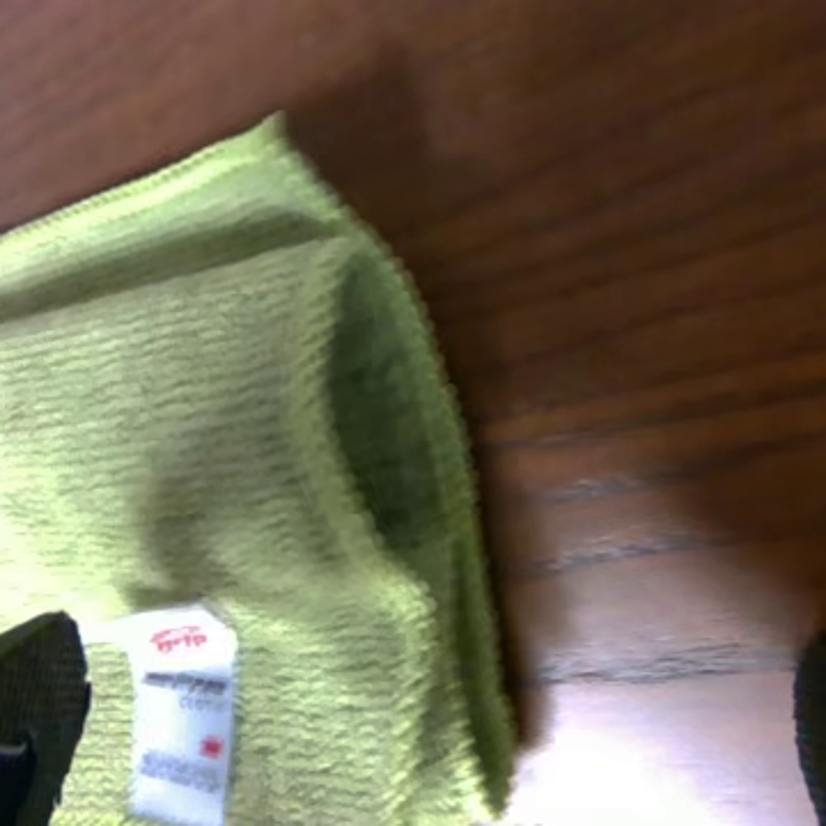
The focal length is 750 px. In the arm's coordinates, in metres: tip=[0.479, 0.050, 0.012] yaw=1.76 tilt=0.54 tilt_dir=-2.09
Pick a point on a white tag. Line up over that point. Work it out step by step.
White tag: pixel (177, 641)
Where the gripper would land: (467, 653)
Error right in the picture ≈ -0.047 m
Error up in the picture ≈ -0.004 m
Picture right, in the arm's axes = (cos(yaw), sin(yaw)) = (cos(1.76), sin(1.76)) = (-0.188, 0.982)
Picture up, in the arm's axes = (-sin(yaw), cos(yaw)) = (-0.982, -0.188)
Move = error right × picture right + error up × picture up = -0.047 × (-0.188, 0.982) + (-0.004) × (-0.982, -0.188) = (0.013, -0.045) m
Target = tip + move = (0.479, 0.050) + (0.013, -0.045) = (0.492, 0.005) m
Distance to move = √(0.013² + (-0.045)²) = 0.047 m
Already lined up (within 0.02 m)? 0.047 ≥ 0.02, so no
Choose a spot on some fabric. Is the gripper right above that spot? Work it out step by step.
Fabric: pixel (111, 421)
Where the gripper would land: (467, 653)
Error right in the picture ≈ -0.050 m
Error up in the picture ≈ 0.031 m
Picture right, in the arm's axes = (cos(yaw), sin(yaw)) = (cos(1.76), sin(1.76)) = (-0.188, 0.982)
Picture up, in the arm's axes = (-sin(yaw), cos(yaw)) = (-0.982, -0.188)
Move = error right × picture right + error up × picture up = -0.050 × (-0.188, 0.982) + 0.031 × (-0.982, -0.188) = (-0.021, -0.055) m
Target = tip + move = (0.479, 0.050) + (-0.021, -0.055) = (0.458, -0.005) m
Distance to move = √((-0.021)² + (-0.055)²) = 0.059 m
Lined up (within 0.02 m)? 0.059 ≥ 0.02, so no
